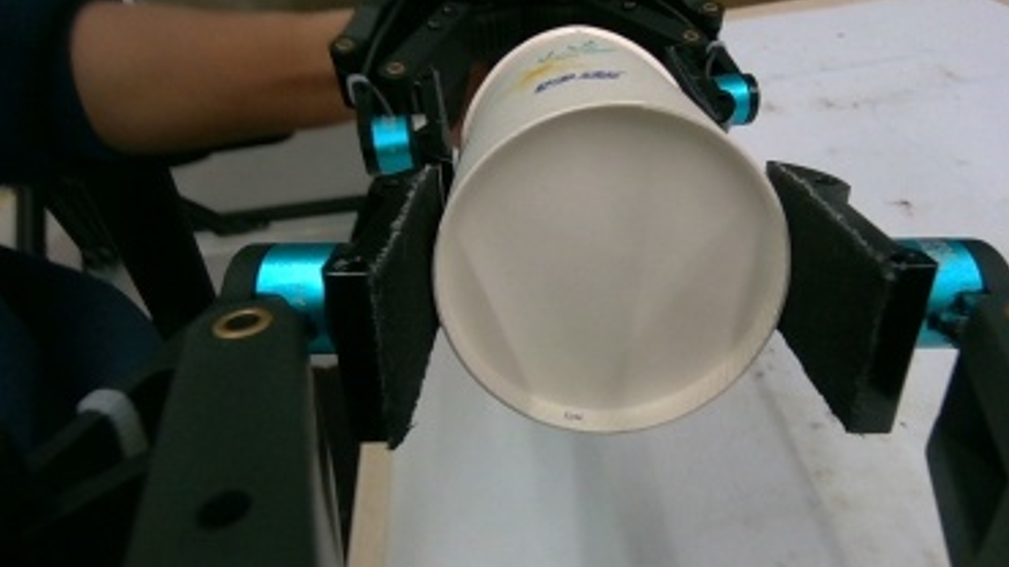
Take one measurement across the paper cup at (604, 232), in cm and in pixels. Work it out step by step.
Real size: about 4.9 cm
Opposite edges: (466, 364), (715, 127)
Size in the image = sqrt((715 - 466)^2 + (364 - 127)^2) = 344 px
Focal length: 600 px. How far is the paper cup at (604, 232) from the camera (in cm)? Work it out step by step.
Depth = focal length * real size / size in the image = 600 * 4.9 / 344 = 8.5 cm
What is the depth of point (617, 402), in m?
0.09
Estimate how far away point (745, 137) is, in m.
0.37
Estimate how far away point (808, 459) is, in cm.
20.0
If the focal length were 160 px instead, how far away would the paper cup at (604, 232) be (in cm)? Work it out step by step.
Depth = focal length * real size / size in the image = 160 * 4.9 / 344 = 2.3 cm
